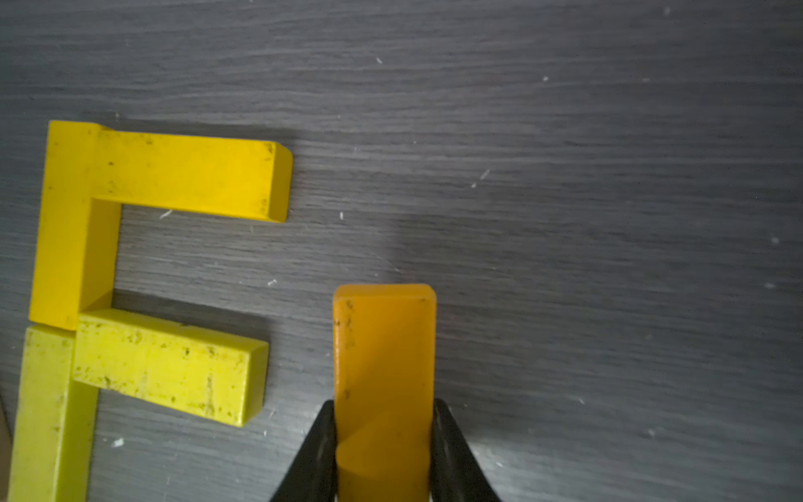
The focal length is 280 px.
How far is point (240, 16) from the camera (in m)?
0.13
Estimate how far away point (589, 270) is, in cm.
10.4
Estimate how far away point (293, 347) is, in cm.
12.5
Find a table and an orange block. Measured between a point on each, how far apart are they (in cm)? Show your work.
Table: at (609, 217), depth ~ 10.3 cm
Orange block: at (384, 339), depth ~ 7.5 cm
Difference across the image ~ 8.9 cm
Depth difference = 10.3 - 7.5 = 2.8 cm
Total distance = sqrt(difference across the image**2 + depth difference**2) = sqrt(8.9**2 + 2.8**2) = 9.3 cm
